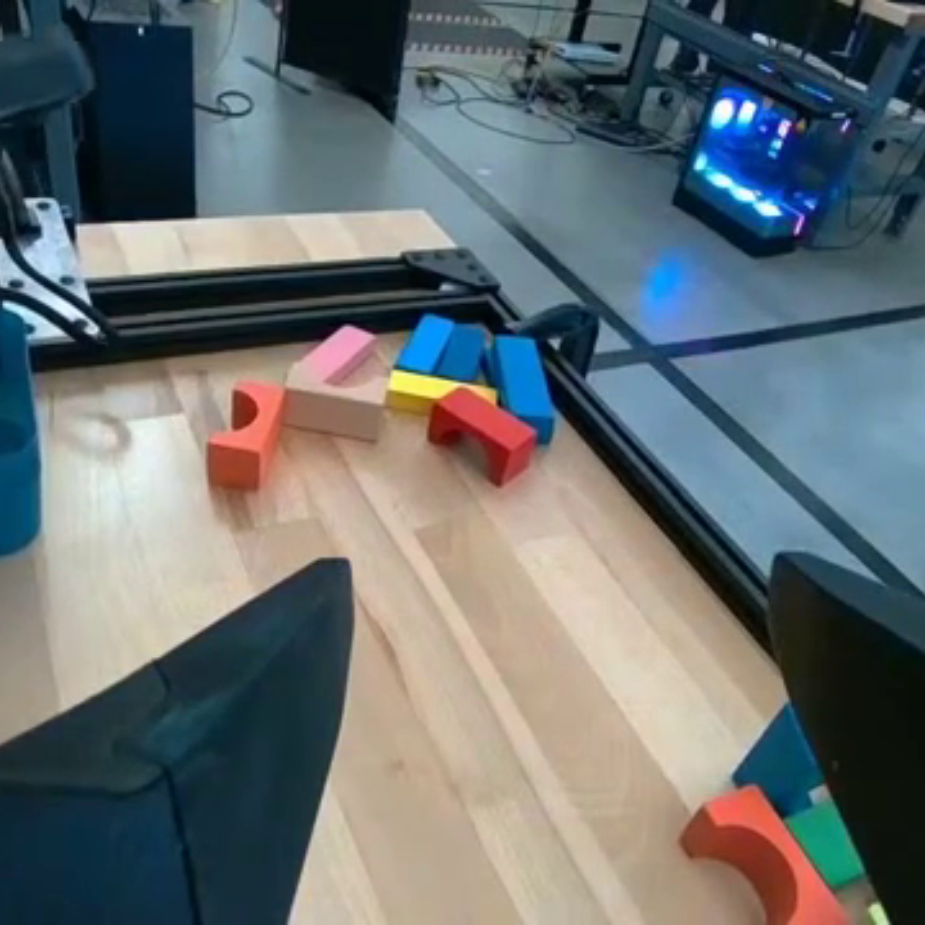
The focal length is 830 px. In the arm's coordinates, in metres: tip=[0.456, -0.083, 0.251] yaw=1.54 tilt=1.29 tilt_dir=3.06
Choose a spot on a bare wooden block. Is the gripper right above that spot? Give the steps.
Bare wooden block: pixel (335, 409)
Going straight down, the gripper lands: below the image
Offset right in the image ≈ -0.061 m
Offset up in the image ≈ 0.348 m
Image right, in the arm's axes = (cos(yaw), sin(yaw)) = (cos(1.54), sin(1.54)) = (0.031, 1.000)
Image up, in the arm's axes = (-sin(yaw), cos(yaw)) = (-1.000, 0.031)
Move = offset right · image right + offset up · image up = -0.061 · (0.031, 1.000) + 0.348 · (-1.000, 0.031) = (-0.350, -0.050) m
Goal = tip + move = (0.456, -0.083) + (-0.350, -0.050) = (0.106, -0.133) m
Distance to move = √((-0.350)² + (-0.050)²) = 0.354 m
Lined up (within 0.02 m)? 0.354 ≥ 0.02, so no
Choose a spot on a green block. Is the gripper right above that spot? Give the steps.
Green block: pixel (815, 823)
Going straight down, the gripper lands: below the image
Offset right in the image ≈ 0.170 m
Offset up in the image ≈ 0.107 m
Image right, in the arm's axes = (cos(yaw), sin(yaw)) = (cos(1.54), sin(1.54)) = (0.031, 1.000)
Image up, in the arm's axes = (-sin(yaw), cos(yaw)) = (-1.000, 0.031)
Move = offset right · image right + offset up · image up = 0.170 · (0.031, 1.000) + 0.107 · (-1.000, 0.031) = (-0.102, 0.173) m
Goal = tip + move = (0.456, -0.083) + (-0.102, 0.173) = (0.354, 0.090) m
Distance to move = √((-0.102)² + 0.173²) = 0.201 m
Lined up (within 0.02 m)? 0.201 ≥ 0.02, so no
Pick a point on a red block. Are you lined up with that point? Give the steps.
Red block: pixel (461, 414)
Going straight down, the gripper lands: below the image
Offset right in the image ≈ 0.016 m
Offset up in the image ≈ 0.349 m
Image right, in the arm's axes = (cos(yaw), sin(yaw)) = (cos(1.54), sin(1.54)) = (0.031, 1.000)
Image up, in the arm's axes = (-sin(yaw), cos(yaw)) = (-1.000, 0.031)
Move = offset right · image right + offset up · image up = 0.016 · (0.031, 1.000) + 0.349 · (-1.000, 0.031) = (-0.349, 0.027) m
Goal = tip + move = (0.456, -0.083) + (-0.349, 0.027) = (0.107, -0.056) m
Distance to move = √((-0.349)² + 0.027²) = 0.350 m
Lined up (within 0.02 m)? 0.350 ≥ 0.02, so no
